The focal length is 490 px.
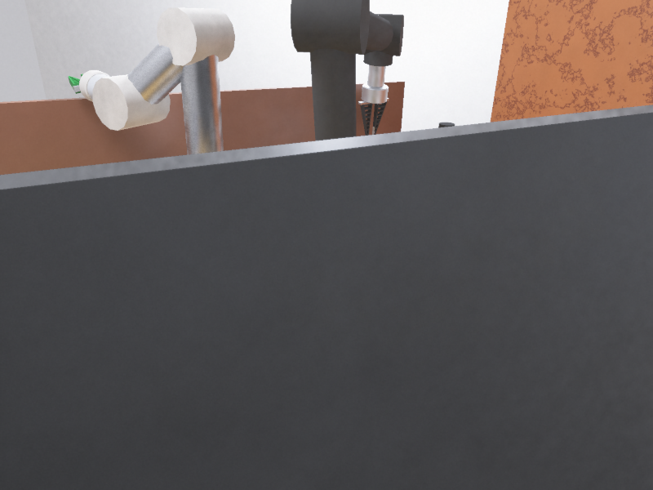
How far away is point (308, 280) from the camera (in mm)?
260

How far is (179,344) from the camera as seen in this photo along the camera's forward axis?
9.36 inches

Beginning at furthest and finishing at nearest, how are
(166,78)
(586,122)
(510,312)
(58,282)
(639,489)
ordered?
(166,78) → (639,489) → (510,312) → (586,122) → (58,282)

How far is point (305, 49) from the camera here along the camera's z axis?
0.801 meters

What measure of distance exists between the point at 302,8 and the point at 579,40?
31.10 inches

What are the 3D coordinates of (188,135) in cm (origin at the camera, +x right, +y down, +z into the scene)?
(-27.2, -21.6, 97.9)

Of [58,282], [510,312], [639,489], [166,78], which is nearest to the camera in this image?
[58,282]

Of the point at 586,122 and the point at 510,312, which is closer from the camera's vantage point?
the point at 586,122

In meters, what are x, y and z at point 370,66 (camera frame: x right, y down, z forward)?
(0.118, -0.474, 1.315)

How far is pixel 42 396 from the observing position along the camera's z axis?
0.707 feet

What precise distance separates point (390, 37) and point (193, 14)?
1.718 feet

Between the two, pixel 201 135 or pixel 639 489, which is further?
pixel 201 135

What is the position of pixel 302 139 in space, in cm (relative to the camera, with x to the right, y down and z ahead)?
(-6.7, -29.5, 138.0)

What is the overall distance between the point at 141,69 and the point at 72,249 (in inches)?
32.74

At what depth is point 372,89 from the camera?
4.360 ft

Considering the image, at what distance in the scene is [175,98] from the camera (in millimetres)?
1182

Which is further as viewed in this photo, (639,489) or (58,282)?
(639,489)

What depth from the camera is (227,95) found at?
4.056ft

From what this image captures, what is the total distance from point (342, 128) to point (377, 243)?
0.642 meters

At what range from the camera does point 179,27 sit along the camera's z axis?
2.865 feet

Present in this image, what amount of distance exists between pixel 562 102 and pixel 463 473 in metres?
1.122

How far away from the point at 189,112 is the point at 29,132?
0.394 m

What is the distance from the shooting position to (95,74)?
1.042 metres
